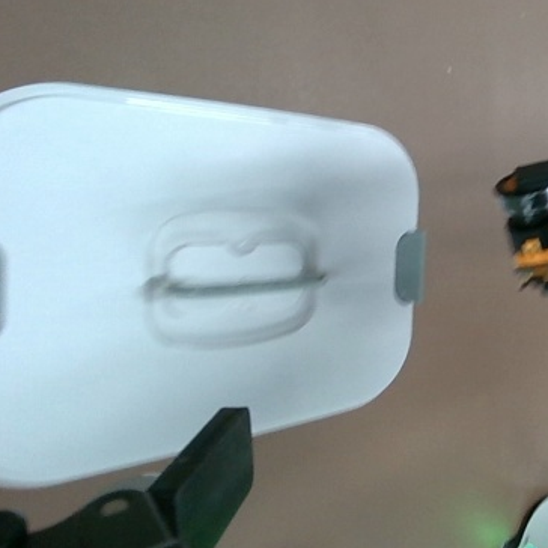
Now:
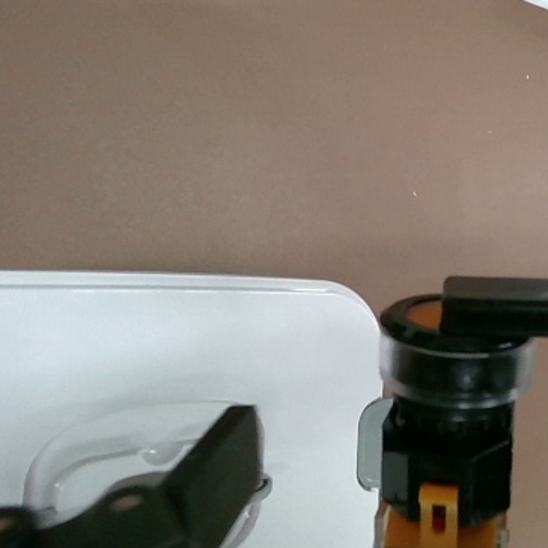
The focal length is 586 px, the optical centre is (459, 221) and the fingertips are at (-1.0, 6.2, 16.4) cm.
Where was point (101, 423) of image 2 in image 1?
[199, 218]
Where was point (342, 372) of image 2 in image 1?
[383, 202]
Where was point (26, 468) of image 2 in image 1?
[146, 243]
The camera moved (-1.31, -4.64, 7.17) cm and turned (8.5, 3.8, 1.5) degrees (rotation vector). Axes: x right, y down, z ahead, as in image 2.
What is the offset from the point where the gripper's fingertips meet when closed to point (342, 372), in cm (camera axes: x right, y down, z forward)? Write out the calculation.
Same point in image 1: (383, 202)
Lens distortion: small
Without the rotation = (383, 202) rotated by (-8.5, -3.8, -1.5) degrees = (343, 292)
Parallax in y = 292 − 372 = -80 px
Pixels from centre = 292 − 221 = 71 px
Depth = (focal length × move down − pixels from centre × move ahead) / parallax = (586 × (-4.64) − 71 × 7.17) / (-80) = (-2719.04 − 509.07) / (-80) = -3228.11 / (-80) = 40.4 cm
Right of the camera = (x − centre x) × depth / focal length = (342 − 459) × 40.4 / 586 = -8.1 cm
Down from the camera = (y − centre y) × depth / focal length = (372 − 221) × 40.4 / 586 = 10.4 cm
Offset = (right, down, depth) − fingertips = (-8.1, 10.4, 40.4) − (-1.0, 6.2, 16.4) = (-7.1, 4.2, 24.0) cm
Between the fingers? no
